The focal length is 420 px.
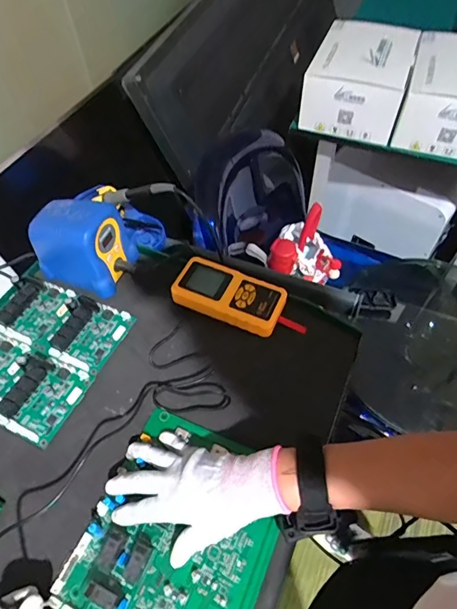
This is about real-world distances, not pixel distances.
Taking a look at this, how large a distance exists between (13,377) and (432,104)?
0.864 meters

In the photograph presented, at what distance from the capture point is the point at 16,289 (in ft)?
1.885

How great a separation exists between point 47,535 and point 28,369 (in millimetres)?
187

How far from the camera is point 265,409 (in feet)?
1.866

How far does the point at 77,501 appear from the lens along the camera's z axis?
43.1 cm

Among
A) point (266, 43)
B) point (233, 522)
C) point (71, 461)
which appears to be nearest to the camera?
point (233, 522)

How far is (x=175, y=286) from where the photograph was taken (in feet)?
1.792

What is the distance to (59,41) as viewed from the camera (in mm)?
1039

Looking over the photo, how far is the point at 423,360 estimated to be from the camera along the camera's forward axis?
95.8 cm

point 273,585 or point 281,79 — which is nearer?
point 273,585

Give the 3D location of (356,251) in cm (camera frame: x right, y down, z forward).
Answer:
(35.3, -14.7, 115.8)

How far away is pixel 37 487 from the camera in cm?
43.9

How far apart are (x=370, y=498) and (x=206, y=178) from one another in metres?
0.836

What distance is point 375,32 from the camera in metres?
0.919

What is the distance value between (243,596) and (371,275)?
1002mm

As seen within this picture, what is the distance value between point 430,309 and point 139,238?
90.7 cm

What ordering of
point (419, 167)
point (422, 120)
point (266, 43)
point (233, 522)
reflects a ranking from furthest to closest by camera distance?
1. point (266, 43)
2. point (419, 167)
3. point (422, 120)
4. point (233, 522)

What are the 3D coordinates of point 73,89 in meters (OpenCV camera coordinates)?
(-0.411, -0.573, 1.116)

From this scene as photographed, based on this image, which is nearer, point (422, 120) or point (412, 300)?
point (422, 120)

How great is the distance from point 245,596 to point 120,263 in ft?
1.354

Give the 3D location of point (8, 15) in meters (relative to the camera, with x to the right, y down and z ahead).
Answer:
(-0.527, -0.695, 1.007)

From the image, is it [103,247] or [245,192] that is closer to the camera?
[103,247]

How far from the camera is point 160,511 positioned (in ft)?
1.229
